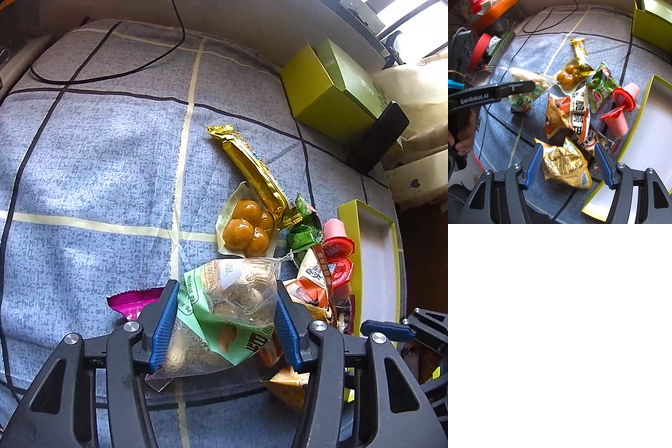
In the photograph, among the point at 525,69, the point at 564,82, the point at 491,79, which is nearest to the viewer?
the point at 564,82

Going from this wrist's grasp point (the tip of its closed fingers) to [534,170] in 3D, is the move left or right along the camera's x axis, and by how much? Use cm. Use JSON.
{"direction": "left", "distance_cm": 3.4}

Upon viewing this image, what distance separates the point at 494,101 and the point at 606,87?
0.167 metres

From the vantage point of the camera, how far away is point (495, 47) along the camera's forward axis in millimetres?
340

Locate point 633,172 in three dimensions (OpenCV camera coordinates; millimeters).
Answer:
(60, 50, 61)

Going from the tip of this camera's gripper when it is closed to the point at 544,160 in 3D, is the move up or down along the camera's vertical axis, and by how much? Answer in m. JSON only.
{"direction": "down", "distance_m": 0.029}

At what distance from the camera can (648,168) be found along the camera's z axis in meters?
0.054

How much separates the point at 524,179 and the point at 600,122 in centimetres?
15.4

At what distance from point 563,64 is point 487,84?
0.342 metres

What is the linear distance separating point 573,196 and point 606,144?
0.445ft

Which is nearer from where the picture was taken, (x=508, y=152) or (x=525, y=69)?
(x=508, y=152)

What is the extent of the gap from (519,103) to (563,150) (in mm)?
101

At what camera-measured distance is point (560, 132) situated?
200 mm

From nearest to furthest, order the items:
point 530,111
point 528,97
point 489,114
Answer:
point 528,97
point 530,111
point 489,114

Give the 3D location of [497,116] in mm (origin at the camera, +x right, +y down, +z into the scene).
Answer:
(-189, 12, 278)

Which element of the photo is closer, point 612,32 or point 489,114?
point 612,32

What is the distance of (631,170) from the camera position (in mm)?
59

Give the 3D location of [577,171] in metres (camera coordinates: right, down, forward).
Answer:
(0.022, 0.081, 0.128)

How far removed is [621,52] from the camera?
184 millimetres

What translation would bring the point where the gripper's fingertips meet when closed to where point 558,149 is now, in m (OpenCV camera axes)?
(-0.014, 0.011, 0.018)

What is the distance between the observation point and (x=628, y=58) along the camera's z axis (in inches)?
6.97

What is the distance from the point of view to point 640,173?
57 millimetres

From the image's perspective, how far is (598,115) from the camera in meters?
0.182

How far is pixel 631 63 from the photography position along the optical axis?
0.172 m

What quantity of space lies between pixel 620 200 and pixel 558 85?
20.6 centimetres

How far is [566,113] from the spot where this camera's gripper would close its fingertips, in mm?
45

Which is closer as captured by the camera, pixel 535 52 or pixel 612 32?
pixel 612 32
